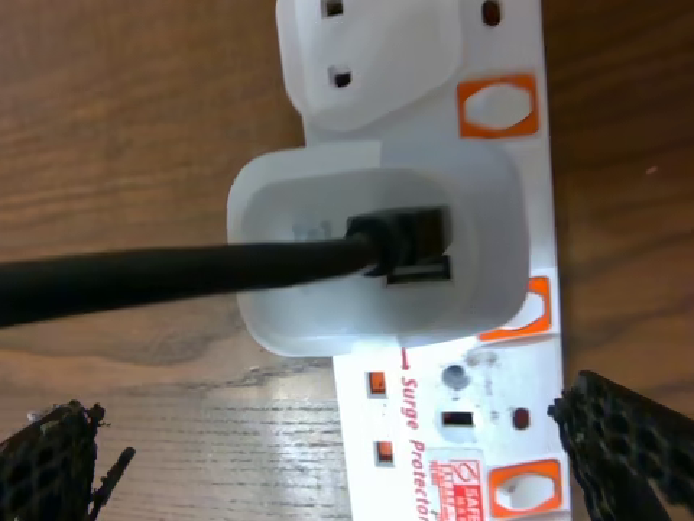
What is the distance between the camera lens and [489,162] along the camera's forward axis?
0.10 m

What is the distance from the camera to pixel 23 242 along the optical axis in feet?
0.62

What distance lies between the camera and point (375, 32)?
12.2 cm

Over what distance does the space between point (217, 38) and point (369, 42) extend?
66mm

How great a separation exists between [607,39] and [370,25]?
0.07 meters

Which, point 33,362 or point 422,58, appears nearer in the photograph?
point 422,58

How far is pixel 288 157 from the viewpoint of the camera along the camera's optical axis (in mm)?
107

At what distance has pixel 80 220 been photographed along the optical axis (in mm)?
182

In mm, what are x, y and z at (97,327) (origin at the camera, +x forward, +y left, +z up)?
(188, 104, -28)

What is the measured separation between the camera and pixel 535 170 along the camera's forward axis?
127 millimetres

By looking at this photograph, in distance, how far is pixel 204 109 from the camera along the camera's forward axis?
16.5 cm

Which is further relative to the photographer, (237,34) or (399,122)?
(237,34)

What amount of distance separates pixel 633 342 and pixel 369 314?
0.10 m

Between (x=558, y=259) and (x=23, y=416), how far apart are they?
232 millimetres

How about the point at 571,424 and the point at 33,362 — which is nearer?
the point at 571,424

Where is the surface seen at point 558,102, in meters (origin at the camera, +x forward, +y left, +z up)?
(0.142, -0.062, 0.047)

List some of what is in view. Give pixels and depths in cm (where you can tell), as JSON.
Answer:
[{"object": "socket", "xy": [487, 420], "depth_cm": 13.6}, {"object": "black cable", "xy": [70, 290]}, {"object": "white adapter", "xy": [395, 314], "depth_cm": 10.2}]

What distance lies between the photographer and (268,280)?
4.7 cm
